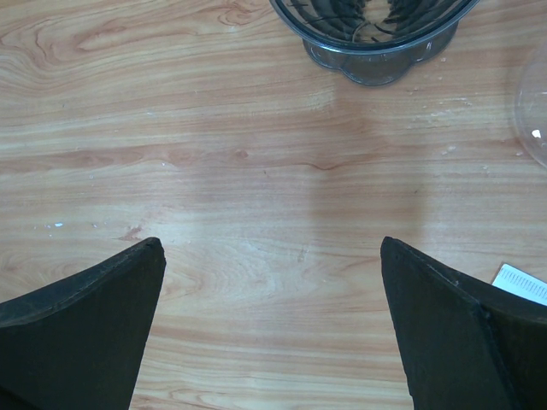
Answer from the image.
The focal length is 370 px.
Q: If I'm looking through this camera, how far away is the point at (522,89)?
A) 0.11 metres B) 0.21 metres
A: B
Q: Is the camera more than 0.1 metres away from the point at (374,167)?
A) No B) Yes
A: B
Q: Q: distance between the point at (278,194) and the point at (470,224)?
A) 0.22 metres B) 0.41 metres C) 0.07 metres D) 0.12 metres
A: D
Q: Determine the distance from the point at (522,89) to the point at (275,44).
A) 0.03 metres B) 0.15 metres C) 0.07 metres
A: B
